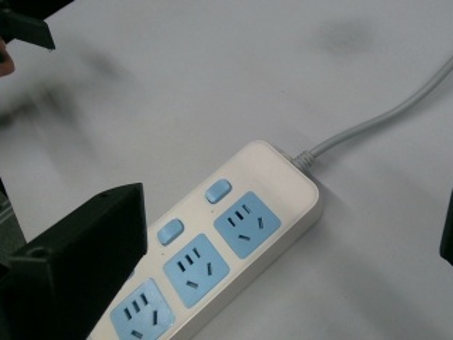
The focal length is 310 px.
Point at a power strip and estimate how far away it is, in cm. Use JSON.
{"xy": [239, 218], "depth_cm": 20.1}
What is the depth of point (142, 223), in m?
0.09
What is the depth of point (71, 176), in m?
0.30
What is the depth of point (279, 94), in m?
0.28
